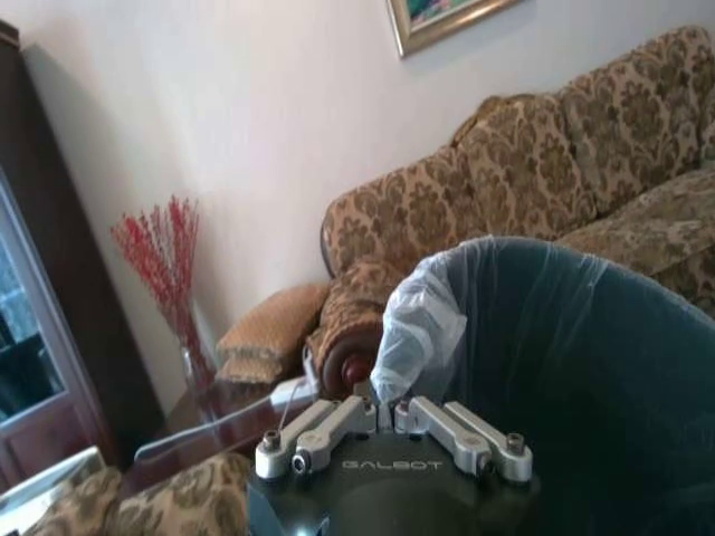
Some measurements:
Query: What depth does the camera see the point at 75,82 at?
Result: 1.85 m
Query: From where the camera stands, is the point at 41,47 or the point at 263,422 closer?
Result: The point at 263,422
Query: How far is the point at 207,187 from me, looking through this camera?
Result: 1.95 m
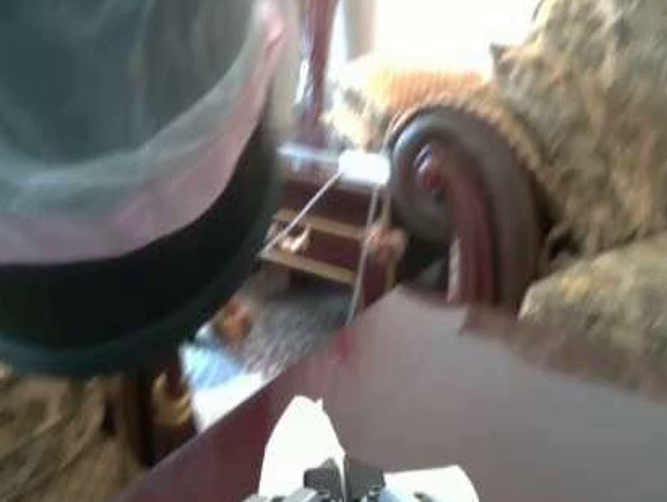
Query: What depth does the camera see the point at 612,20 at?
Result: 1.45 m
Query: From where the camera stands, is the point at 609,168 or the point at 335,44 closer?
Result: The point at 609,168
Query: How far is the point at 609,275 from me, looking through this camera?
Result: 1.00 m
